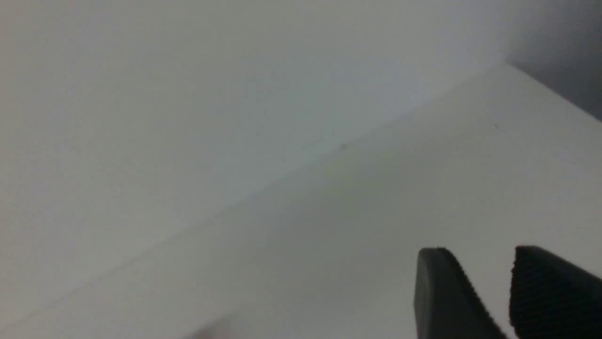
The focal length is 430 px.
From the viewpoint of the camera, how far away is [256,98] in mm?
416

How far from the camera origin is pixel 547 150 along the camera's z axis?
0.409 metres

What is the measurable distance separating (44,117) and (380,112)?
32.8 centimetres

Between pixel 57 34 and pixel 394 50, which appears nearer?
pixel 57 34

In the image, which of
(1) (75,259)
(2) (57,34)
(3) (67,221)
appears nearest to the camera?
(2) (57,34)

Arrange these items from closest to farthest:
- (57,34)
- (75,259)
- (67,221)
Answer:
(57,34) → (67,221) → (75,259)

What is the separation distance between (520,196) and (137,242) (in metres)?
0.404

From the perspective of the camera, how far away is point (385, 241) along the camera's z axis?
0.409 meters

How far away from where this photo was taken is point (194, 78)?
0.380m

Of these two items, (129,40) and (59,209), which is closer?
(129,40)

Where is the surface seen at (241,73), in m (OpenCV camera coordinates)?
(-0.063, -0.096, 0.392)

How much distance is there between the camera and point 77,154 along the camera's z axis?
0.389 meters

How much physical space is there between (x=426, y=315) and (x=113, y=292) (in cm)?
50.2

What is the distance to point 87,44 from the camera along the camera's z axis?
1.092ft

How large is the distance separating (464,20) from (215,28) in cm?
25.4

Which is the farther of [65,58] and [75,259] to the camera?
[75,259]

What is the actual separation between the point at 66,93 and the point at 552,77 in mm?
547

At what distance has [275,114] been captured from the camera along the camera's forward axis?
0.437 meters

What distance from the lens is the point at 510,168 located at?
412 millimetres

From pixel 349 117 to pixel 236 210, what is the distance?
0.175 metres

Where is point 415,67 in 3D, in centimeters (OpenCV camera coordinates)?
(11.2, -11.8, 45.8)

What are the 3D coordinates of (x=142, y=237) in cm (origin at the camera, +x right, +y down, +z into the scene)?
(-19.1, 6.8, 48.6)

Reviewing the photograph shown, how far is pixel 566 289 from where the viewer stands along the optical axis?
0.283 feet
